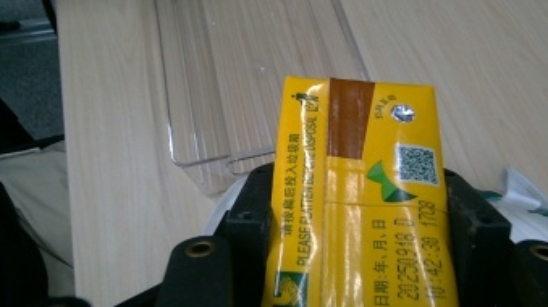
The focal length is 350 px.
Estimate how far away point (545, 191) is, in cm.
33.2
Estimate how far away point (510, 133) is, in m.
0.354
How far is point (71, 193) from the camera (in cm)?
31.1
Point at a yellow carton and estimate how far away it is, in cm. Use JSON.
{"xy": [361, 294], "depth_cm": 7.0}
